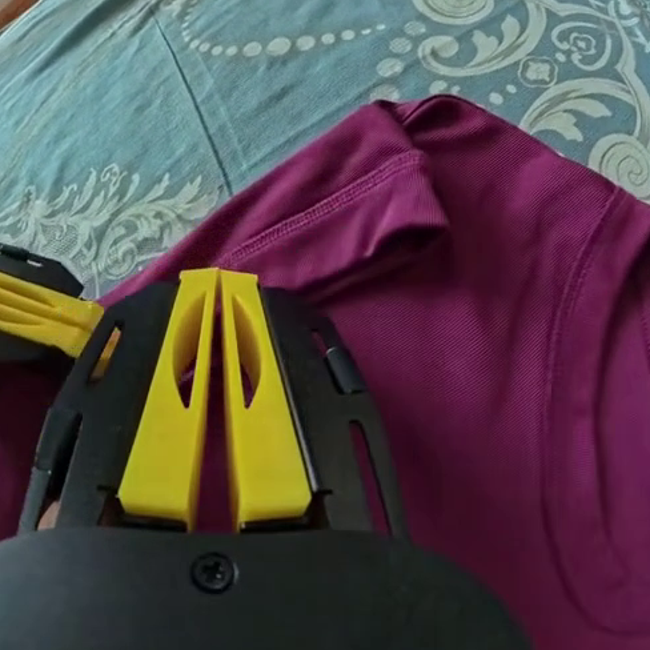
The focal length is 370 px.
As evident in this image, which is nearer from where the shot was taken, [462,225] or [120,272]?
[462,225]

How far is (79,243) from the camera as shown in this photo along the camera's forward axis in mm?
253

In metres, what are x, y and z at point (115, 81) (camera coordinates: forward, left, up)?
(0.279, 0.197, 0.246)

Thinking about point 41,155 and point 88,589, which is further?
point 41,155

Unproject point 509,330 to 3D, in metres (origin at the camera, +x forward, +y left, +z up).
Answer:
(0.195, -0.100, -0.005)

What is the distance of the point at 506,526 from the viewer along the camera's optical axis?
7.16 inches

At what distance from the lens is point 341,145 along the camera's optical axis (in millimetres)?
211

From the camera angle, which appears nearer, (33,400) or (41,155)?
(33,400)

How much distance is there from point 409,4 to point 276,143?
17.2cm

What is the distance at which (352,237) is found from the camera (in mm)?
210

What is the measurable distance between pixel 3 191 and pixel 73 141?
0.116m

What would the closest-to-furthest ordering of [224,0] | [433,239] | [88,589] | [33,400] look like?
1. [88,589]
2. [433,239]
3. [33,400]
4. [224,0]

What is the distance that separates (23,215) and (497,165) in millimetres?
406

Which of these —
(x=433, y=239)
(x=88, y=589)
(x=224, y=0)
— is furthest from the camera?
(x=224, y=0)

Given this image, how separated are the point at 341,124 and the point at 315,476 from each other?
0.679ft

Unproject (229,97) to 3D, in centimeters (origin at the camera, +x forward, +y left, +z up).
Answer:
(25.0, 6.6, 17.7)

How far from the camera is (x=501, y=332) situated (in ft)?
0.639

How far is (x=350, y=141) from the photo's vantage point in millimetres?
209

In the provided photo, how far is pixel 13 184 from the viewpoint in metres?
0.283

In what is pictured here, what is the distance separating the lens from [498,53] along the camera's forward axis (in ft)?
0.713

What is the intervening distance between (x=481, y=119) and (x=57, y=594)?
0.875 ft

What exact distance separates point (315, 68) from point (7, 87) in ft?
1.537

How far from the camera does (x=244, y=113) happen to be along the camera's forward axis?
9.67 inches
